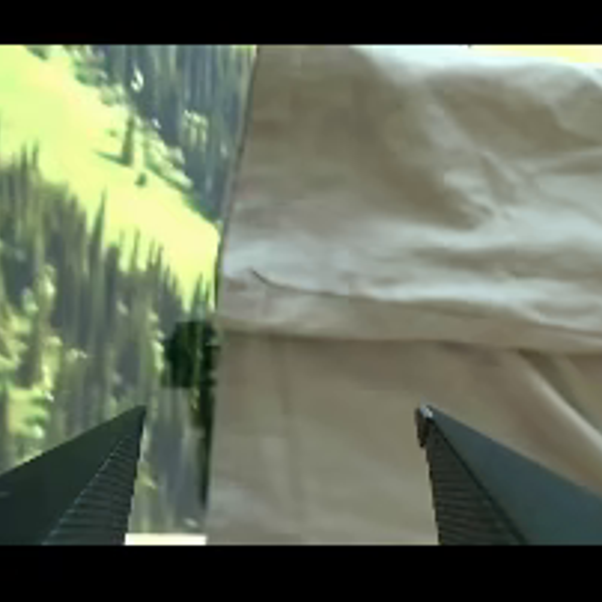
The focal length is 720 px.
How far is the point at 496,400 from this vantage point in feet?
1.23

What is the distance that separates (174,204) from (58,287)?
2.95 inches

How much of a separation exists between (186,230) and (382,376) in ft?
0.42

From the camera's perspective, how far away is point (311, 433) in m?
0.37

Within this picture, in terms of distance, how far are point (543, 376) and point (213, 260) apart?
18.4 centimetres

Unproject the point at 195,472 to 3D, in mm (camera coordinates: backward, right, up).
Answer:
(-374, -56, -90)

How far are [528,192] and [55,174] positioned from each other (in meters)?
0.25

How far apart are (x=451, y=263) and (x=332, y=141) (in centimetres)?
8.8

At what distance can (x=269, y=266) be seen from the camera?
364mm

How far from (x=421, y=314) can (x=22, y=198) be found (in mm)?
214

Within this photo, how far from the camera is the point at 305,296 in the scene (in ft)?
1.19

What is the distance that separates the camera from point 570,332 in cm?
37.3

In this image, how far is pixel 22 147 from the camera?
36.8 cm

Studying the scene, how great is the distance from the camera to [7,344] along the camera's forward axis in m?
0.37

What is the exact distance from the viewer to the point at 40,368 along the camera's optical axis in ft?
1.21

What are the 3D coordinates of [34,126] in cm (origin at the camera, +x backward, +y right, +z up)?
(-36.8, -13.9, 9.1)

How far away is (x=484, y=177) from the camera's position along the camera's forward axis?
0.38 metres

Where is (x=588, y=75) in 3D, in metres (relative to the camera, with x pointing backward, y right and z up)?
(-0.389, 0.154, 0.120)
